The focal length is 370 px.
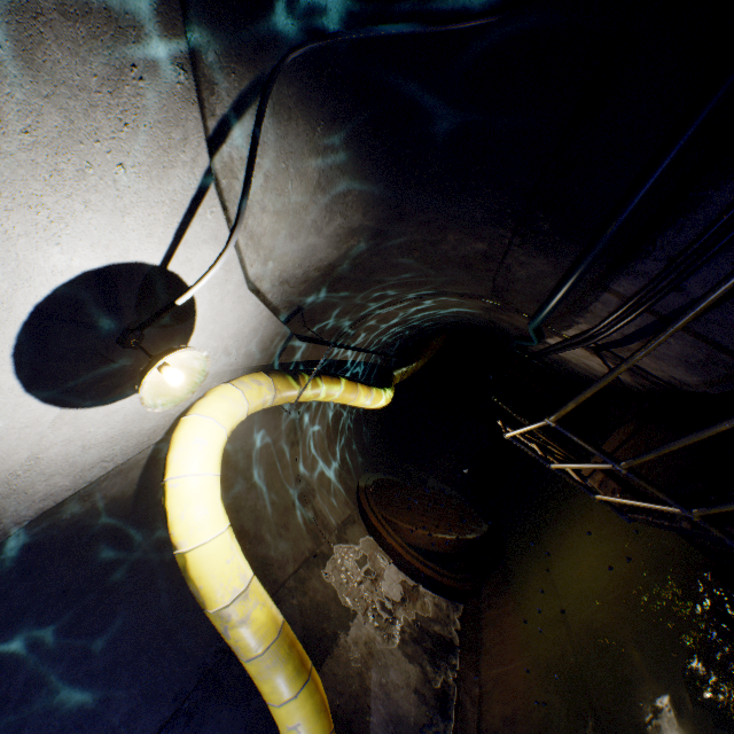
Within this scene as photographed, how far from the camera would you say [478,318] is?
6906 mm

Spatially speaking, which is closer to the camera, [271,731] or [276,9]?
[276,9]

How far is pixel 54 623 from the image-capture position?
10.1 feet

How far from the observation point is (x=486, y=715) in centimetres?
435

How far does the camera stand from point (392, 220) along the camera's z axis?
3258 millimetres

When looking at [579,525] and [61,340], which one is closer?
[61,340]

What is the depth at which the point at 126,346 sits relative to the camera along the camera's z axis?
93.8 inches

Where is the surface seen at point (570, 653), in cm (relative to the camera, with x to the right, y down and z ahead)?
(237, 333, 428)

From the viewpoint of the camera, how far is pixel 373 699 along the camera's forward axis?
4.07 m

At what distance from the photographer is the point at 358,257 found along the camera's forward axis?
146 inches

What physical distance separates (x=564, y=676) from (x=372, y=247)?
202 inches

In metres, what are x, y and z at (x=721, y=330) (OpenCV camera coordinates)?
(2.67, -0.27, 2.76)

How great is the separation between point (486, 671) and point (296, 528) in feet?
10.6

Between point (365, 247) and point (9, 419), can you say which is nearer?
point (9, 419)

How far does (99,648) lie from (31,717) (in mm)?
546

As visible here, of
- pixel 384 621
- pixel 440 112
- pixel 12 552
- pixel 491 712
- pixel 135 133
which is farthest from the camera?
pixel 384 621

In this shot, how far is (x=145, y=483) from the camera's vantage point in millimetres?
3525

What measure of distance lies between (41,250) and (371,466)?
25.8 ft

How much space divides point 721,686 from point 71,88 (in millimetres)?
5207

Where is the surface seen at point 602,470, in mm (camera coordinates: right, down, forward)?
(2807, 1236, 4371)

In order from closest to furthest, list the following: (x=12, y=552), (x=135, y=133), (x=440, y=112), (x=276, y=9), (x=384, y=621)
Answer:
(x=135, y=133), (x=276, y=9), (x=440, y=112), (x=12, y=552), (x=384, y=621)

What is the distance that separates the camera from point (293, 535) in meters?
5.18

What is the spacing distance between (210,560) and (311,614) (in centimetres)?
238
